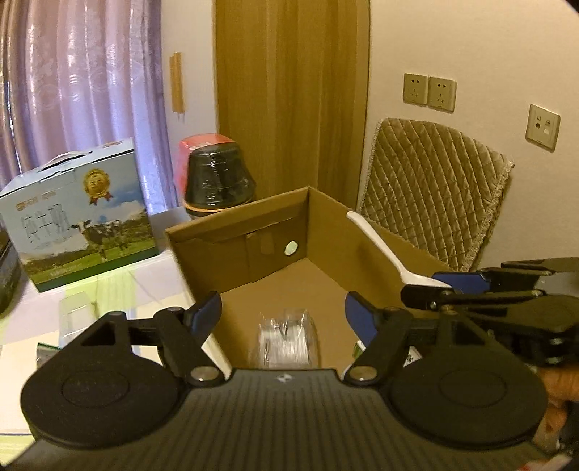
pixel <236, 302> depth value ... 15 inches
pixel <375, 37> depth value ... 26 inches
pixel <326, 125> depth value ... 29 inches
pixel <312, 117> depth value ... 28 inches
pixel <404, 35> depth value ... 23 inches
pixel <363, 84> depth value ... 29 inches
